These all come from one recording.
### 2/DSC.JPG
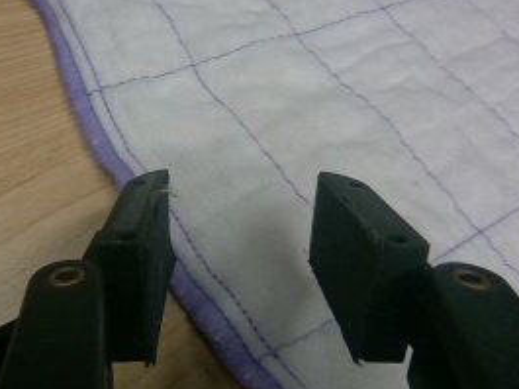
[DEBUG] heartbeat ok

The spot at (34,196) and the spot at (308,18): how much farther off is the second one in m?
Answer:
0.07
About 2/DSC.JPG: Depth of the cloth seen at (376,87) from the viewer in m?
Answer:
0.17
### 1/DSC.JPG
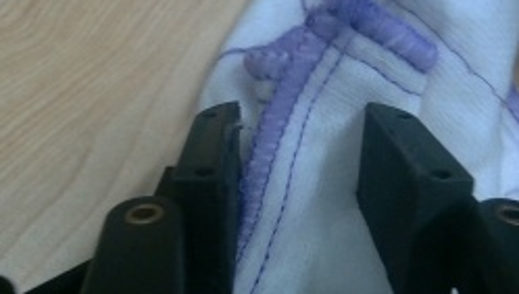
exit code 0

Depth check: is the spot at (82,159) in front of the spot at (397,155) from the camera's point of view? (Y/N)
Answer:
N.
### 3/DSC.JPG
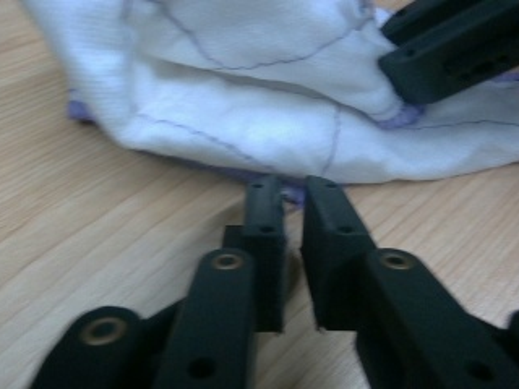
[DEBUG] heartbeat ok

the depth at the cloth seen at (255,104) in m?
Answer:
0.11
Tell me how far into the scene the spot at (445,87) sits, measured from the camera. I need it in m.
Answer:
0.11
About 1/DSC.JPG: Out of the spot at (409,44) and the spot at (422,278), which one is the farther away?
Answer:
spot at (409,44)
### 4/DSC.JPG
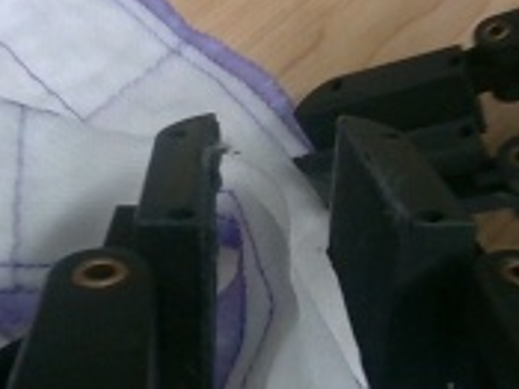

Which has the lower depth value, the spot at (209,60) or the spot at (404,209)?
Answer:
spot at (404,209)
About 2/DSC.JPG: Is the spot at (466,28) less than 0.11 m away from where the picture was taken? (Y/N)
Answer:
N.
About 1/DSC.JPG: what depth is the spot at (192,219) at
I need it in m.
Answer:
0.07
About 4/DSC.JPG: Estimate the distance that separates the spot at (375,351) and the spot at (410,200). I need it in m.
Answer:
0.02
